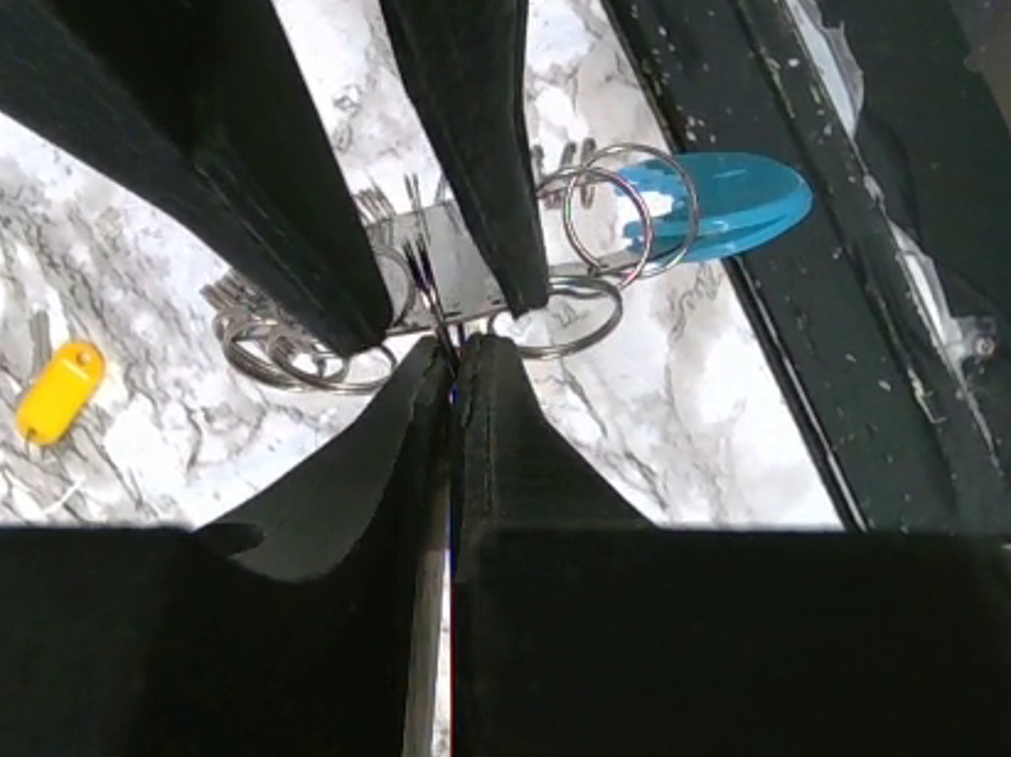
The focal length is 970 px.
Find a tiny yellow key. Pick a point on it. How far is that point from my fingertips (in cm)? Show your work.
Where the fingertips would meet: at (461, 359), depth ~ 14.9 cm
Tiny yellow key: at (75, 372), depth ~ 40.9 cm
Ahead = object depth - fingertip depth = 40.9 - 14.9 = 26.0 cm
Right of the fingertips ~ -17.7 cm
Down from the fingertips ~ 3.8 cm
Total distance = sqrt(ahead**2 + right**2 + down**2) = sqrt(26.0**2 + (-17.7)**2 + 3.8**2) = 31.7 cm
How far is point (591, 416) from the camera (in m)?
0.412
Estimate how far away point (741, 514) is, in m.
0.413
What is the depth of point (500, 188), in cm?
11.1
